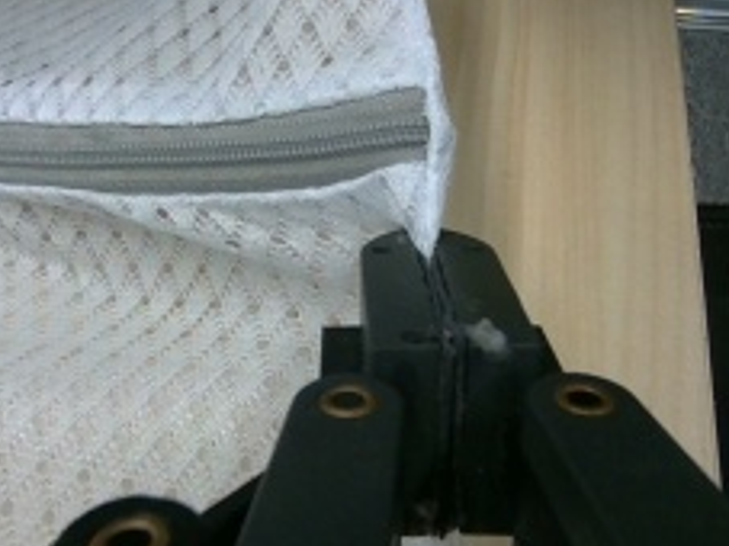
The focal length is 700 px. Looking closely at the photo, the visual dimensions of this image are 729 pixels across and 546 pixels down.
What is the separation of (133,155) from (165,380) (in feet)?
0.177

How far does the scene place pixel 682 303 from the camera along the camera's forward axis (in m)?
0.134

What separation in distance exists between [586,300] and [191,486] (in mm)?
80

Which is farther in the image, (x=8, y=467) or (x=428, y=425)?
(x=8, y=467)

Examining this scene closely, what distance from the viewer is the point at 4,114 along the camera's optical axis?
0.531ft

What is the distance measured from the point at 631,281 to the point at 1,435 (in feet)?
0.402

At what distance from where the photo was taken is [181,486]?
103mm

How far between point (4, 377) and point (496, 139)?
0.111 m

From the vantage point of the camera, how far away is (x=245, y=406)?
0.113m

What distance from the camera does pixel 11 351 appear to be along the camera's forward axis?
0.127 meters

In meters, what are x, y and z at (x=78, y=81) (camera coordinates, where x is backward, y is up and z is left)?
(-0.164, 0.046, 0.068)

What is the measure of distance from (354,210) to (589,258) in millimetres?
50

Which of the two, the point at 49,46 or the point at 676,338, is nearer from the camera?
the point at 676,338

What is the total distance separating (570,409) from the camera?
0.224 ft

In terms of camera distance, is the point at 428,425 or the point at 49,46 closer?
the point at 428,425

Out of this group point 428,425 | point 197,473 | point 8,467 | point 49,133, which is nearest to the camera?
point 428,425

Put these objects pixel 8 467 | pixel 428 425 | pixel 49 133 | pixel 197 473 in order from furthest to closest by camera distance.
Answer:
pixel 49 133 → pixel 8 467 → pixel 197 473 → pixel 428 425

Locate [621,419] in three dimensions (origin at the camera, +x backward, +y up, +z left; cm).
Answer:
(-6.6, -1.4, -2.4)

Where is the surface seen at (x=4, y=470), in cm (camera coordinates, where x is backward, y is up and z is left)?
(-12.7, -3.6, 6.5)

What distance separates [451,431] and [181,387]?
0.055 metres

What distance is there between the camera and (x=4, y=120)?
6.34 inches

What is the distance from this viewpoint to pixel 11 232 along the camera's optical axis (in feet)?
0.474

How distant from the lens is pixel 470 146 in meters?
0.157
